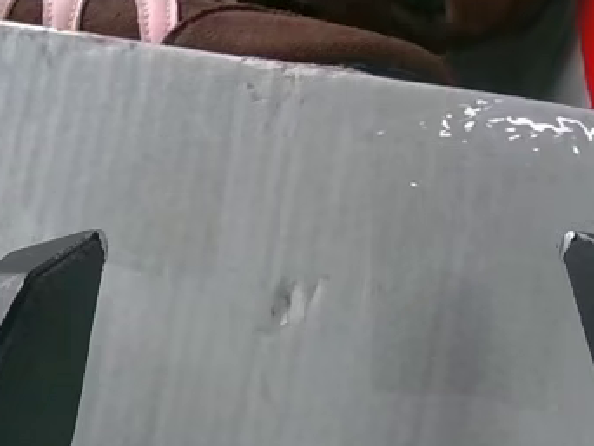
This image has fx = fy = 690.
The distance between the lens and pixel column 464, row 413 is 11.3 cm.
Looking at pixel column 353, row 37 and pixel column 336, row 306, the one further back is pixel column 353, row 37.
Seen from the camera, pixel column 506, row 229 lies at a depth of 11.5 cm.
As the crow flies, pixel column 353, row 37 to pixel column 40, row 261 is 8.8 cm.
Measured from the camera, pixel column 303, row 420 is 11.4 cm away.
